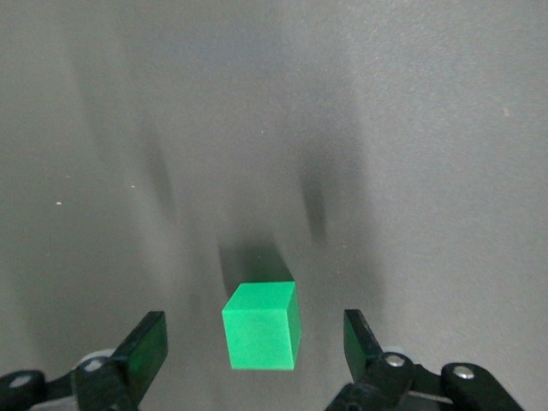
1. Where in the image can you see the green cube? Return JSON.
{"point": [261, 325]}
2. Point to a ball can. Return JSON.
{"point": null}
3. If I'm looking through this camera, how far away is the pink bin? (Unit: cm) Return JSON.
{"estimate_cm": null}
